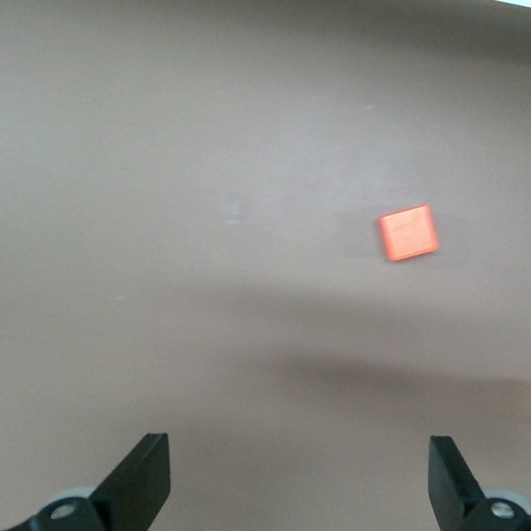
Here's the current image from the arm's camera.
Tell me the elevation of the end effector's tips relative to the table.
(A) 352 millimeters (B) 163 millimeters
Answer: A
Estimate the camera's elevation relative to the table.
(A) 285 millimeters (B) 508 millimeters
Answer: B
